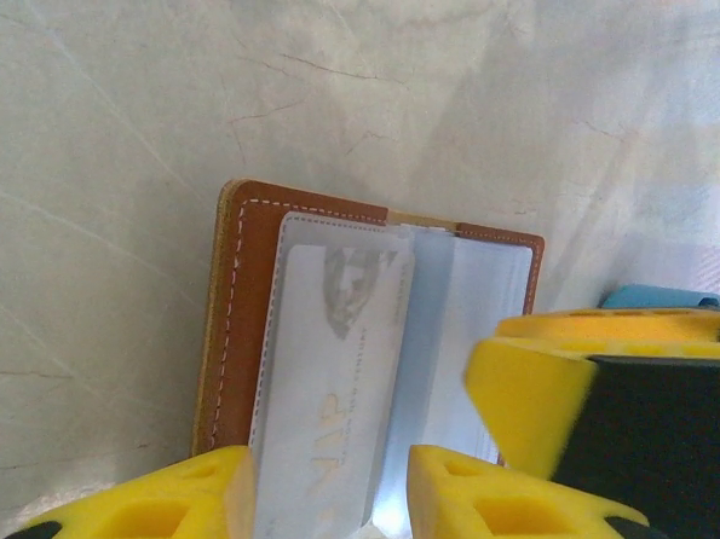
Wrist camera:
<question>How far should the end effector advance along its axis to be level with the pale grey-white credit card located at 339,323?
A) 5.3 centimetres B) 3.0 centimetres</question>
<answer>B)</answer>
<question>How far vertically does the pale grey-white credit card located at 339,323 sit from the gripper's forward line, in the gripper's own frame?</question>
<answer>1.6 centimetres up</answer>
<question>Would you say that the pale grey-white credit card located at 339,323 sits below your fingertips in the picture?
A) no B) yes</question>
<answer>A)</answer>
